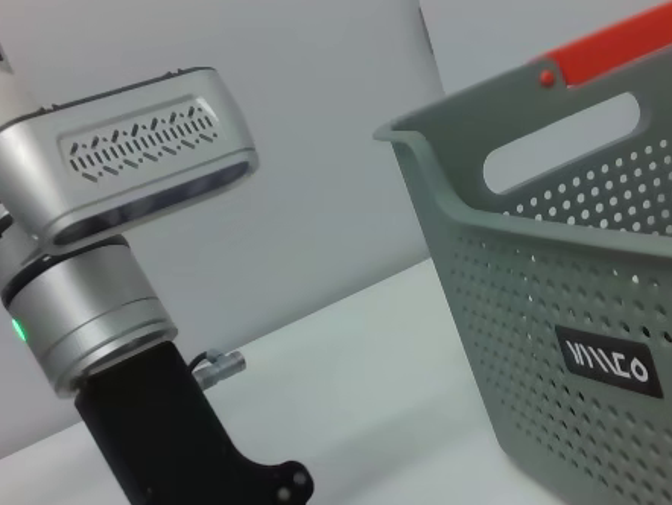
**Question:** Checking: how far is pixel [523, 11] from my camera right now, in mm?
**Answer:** 760 millimeters.

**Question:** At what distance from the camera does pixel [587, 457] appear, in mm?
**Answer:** Its depth is about 401 millimeters.

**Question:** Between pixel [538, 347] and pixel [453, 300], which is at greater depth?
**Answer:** The farther one is pixel [453, 300].

